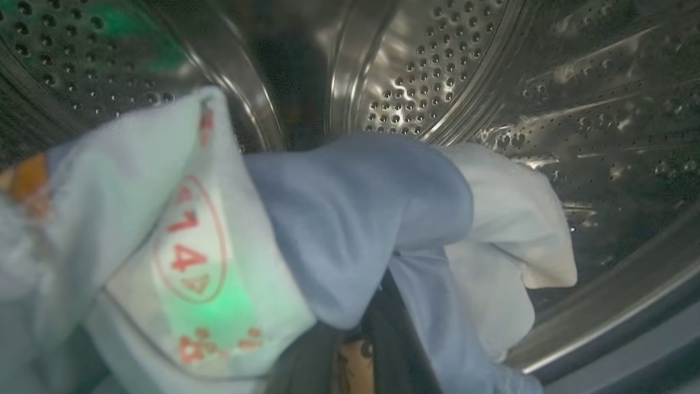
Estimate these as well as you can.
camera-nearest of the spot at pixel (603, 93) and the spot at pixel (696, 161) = spot at pixel (696, 161)
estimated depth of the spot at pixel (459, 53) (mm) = 333
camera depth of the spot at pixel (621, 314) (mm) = 138
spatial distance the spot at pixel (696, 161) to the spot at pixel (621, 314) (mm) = 138
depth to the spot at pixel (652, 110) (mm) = 216
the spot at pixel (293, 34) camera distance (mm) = 274
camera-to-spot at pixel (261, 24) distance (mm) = 264
